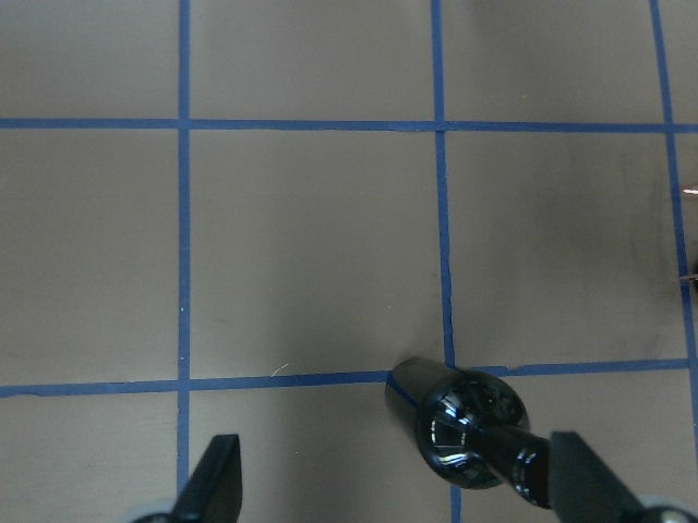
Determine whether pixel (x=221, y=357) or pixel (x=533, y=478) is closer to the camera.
pixel (x=533, y=478)
